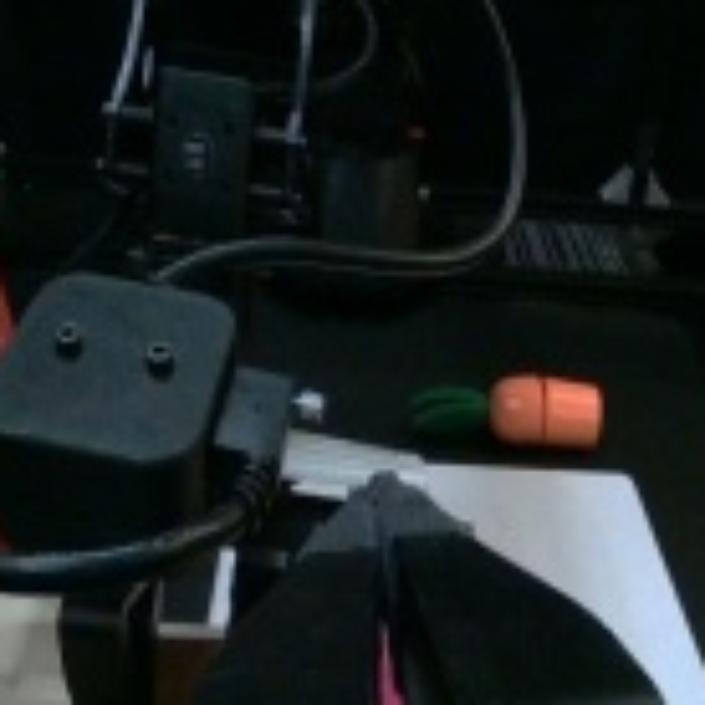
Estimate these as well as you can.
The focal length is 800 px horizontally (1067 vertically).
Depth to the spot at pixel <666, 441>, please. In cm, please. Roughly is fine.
50
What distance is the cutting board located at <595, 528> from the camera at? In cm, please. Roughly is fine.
44
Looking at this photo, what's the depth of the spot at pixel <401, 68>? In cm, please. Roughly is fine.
61
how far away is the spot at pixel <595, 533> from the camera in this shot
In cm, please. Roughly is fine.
43
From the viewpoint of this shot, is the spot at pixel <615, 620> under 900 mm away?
Yes
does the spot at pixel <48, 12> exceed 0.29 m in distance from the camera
Yes
